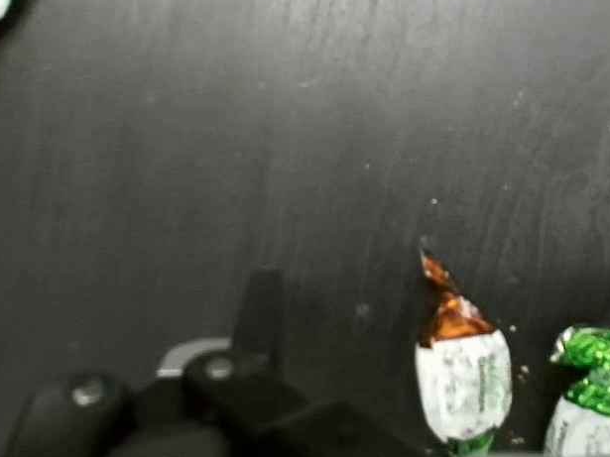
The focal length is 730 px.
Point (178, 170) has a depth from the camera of 17.6 cm.
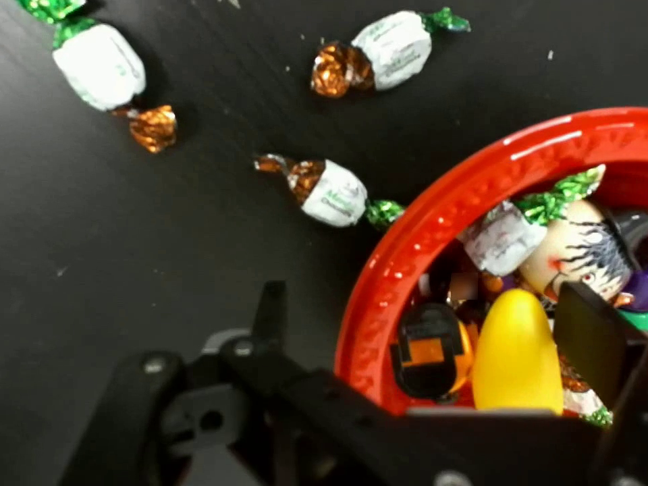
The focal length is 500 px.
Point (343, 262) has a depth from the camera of 20.9 cm.
